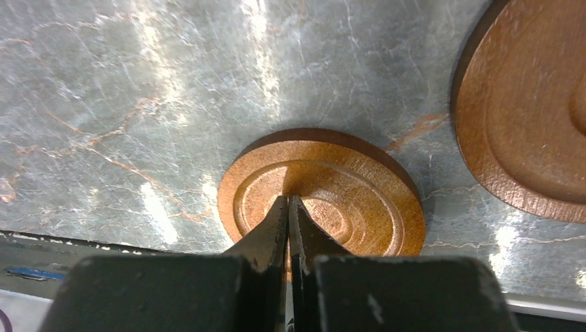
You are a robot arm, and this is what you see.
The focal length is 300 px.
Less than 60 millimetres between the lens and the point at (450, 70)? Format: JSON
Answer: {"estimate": false}
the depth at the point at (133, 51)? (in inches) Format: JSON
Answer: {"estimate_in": 5.2}
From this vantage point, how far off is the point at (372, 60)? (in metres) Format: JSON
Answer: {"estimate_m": 0.111}
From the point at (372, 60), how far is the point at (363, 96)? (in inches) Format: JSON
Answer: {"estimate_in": 0.6}
